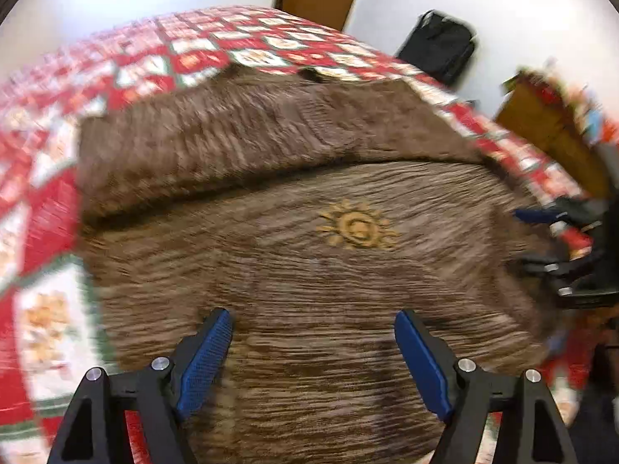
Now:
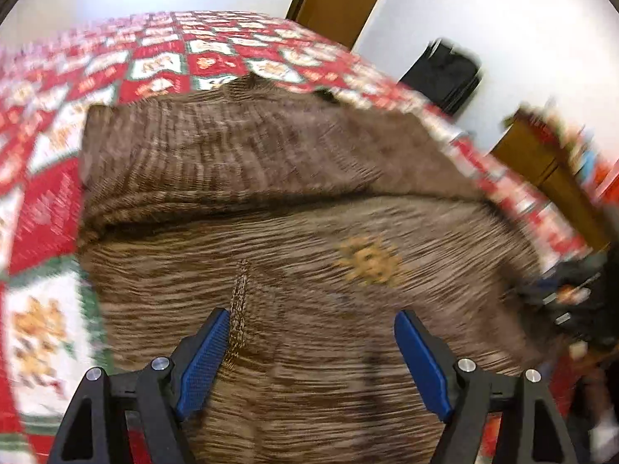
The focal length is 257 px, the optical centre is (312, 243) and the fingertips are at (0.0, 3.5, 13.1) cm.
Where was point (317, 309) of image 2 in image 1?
[294, 276]
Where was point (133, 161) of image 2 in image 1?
[119, 158]
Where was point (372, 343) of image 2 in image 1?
[356, 307]
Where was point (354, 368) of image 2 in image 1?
[338, 334]
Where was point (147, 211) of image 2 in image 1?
[133, 201]
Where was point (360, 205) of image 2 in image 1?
[342, 173]
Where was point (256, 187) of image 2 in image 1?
[235, 166]
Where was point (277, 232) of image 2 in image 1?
[255, 206]
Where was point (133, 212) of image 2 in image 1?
[121, 203]
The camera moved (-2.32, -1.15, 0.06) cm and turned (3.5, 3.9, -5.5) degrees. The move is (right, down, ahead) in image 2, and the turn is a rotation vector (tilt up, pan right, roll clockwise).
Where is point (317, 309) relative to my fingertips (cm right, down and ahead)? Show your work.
Same point in image 1: (294, 276)
Lens distortion: small
Corrected for the turn = (294, 276) rotated by (-3.5, -3.9, 5.5) degrees = (272, 290)
Disparity in x = 272 - 317 = -45 px
Pixels from centre = 272 - 312 = -40 px
Depth = (focal length * move right - pixels from centre * move ahead) / disparity = (257 * (-2.32) - (-40) * 0.06) / (-45) = (-596.24 - (-2.4)) / (-45) = -593.84 / (-45) = 13.2 cm
Right of the camera = (x - centre x) * depth / focal length = (317 - 312) * 13.2 / 257 = 0.3 cm
Down from the camera = (y - centre y) * depth / focal length = (309 - 243) * 13.2 / 257 = 3.4 cm
From the fingertips = (right, down, depth) - fingertips = (0.3, 3.4, 13.2) - (0.0, 3.5, 13.1) = (0.3, -0.1, 0.1) cm
Is that point where the fingertips would close? yes
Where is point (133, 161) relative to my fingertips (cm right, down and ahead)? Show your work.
Same point in image 1: (119, 158)
Lens distortion: too large to triangulate
Estimated depth ≈ 12.5 cm
Right of the camera ≈ -11.1 cm
Down from the camera ≈ -5.1 cm
From the fingertips = (right, down, depth) - fingertips = (-11.1, -5.1, 12.5) - (0.0, 3.5, 13.1) = (-11.1, -8.6, -0.6) cm
Is that point where the fingertips would close? no
